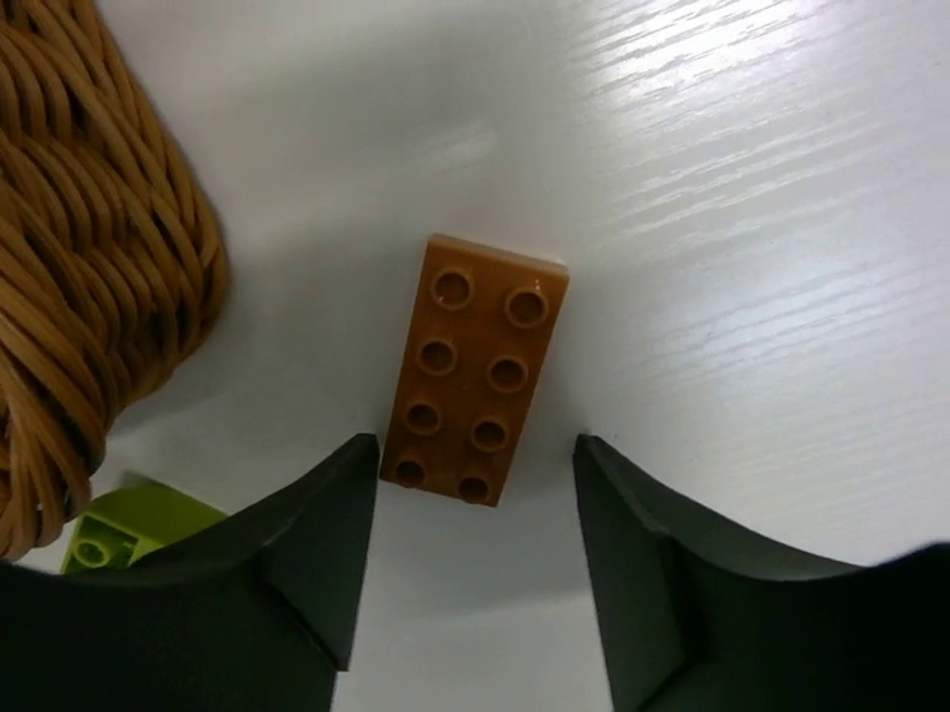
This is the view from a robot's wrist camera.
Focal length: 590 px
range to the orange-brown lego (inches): 5.0
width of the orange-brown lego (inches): 1.2
